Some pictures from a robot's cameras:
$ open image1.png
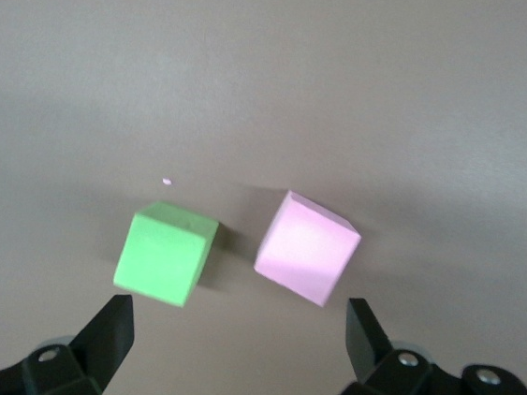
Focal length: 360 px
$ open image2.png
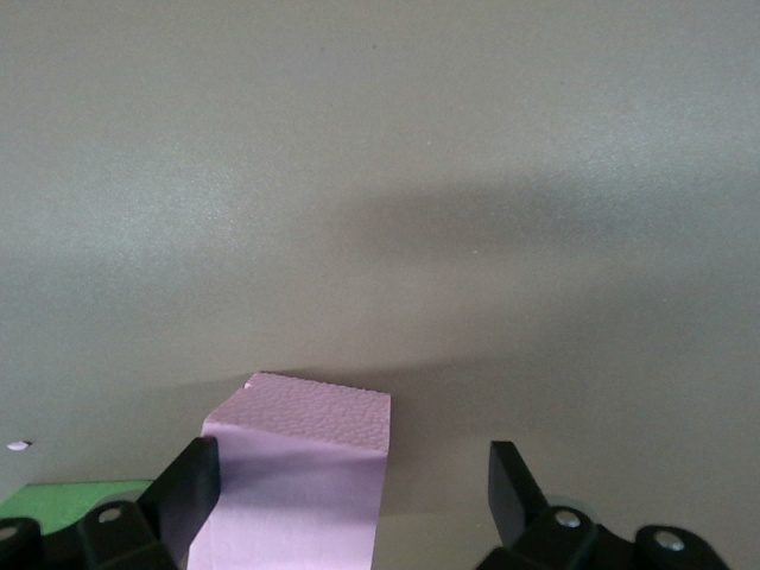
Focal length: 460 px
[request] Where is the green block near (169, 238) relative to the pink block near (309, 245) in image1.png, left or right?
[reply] left
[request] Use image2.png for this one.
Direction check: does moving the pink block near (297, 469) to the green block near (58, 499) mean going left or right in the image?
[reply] left
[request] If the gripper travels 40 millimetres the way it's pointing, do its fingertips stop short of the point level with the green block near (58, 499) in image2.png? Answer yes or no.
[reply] no
